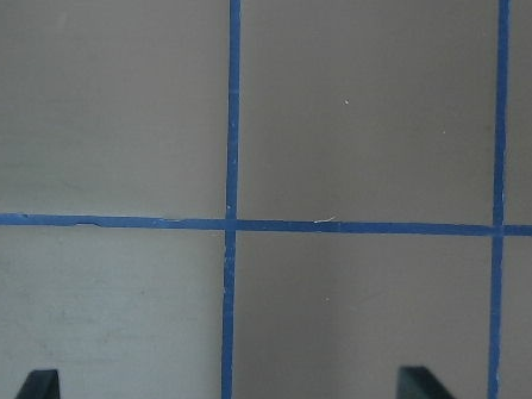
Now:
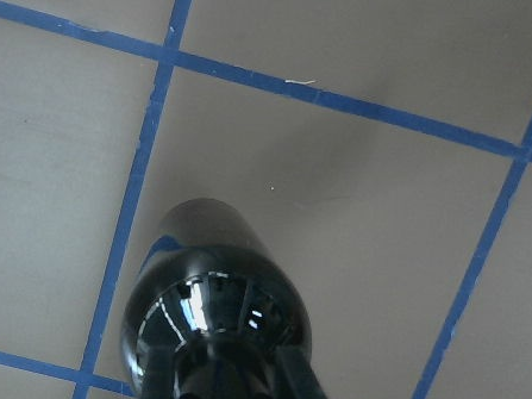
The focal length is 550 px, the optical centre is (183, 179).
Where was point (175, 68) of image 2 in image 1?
[237, 232]
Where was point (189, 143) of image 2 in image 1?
[260, 281]
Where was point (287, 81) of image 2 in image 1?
[315, 222]
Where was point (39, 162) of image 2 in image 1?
[157, 320]
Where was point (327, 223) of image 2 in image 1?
[375, 315]
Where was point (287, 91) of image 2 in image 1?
[317, 228]
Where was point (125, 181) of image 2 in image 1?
[221, 319]
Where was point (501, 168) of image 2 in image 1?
[486, 245]
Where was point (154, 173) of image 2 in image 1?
[240, 308]
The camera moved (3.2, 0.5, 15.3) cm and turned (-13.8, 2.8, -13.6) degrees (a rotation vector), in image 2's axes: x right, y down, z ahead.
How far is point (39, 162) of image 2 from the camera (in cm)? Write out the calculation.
Match in image 1: (157, 320)
Lens distortion: small
With the camera's turn undone = (157, 320) rotated by (13.8, -2.8, 13.6) degrees = (115, 173)
Parallax in x = 115 - 39 = 76 px
Pixels from centre = 115 - 183 = -68 px
Depth = (focal length * move right - pixels from centre * move ahead) / parallax = (550 * 3.2 - (-68) * 15.3) / 76 = (1760 - (-1040.4)) / 76 = 2800.4 / 76 = 36.8 cm
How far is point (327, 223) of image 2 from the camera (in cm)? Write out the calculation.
Match in image 1: (375, 315)
Lens distortion: small
With the camera's turn undone = (375, 315) rotated by (13.8, -2.8, 13.6) degrees = (319, 216)
Parallax in x = 319 - 327 = -8 px, too small to triangulate
Estimated depth ~ 37.4 cm
